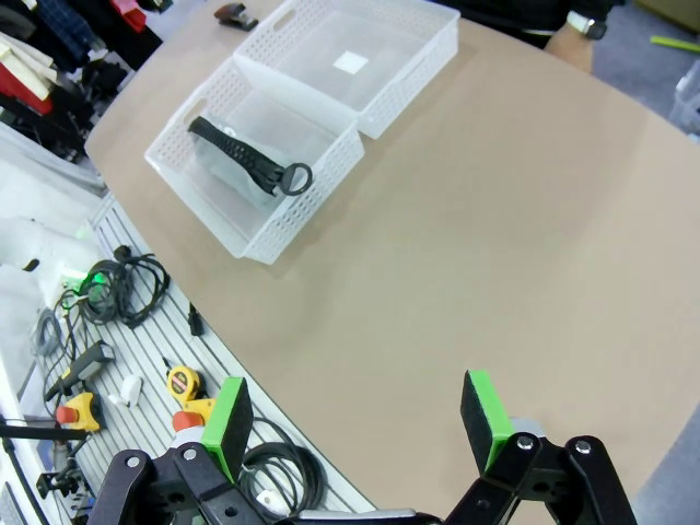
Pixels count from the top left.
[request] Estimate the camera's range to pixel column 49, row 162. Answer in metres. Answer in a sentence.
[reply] The distance from the camera to pixel column 49, row 162 is 1.802 m.
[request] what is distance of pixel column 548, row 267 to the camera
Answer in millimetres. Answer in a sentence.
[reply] Pixel column 548, row 267 has a depth from the camera of 395 mm.
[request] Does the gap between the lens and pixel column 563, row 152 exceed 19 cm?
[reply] Yes.
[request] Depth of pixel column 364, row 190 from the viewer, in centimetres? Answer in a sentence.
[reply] Looking through the camera, pixel column 364, row 190 is about 49.2 cm away.
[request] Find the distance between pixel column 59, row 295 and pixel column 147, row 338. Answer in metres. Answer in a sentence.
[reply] The vector from pixel column 59, row 295 to pixel column 147, row 338 has a length of 0.277 m.
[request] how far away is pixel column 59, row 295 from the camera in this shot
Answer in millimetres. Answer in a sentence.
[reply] The depth of pixel column 59, row 295 is 748 mm.
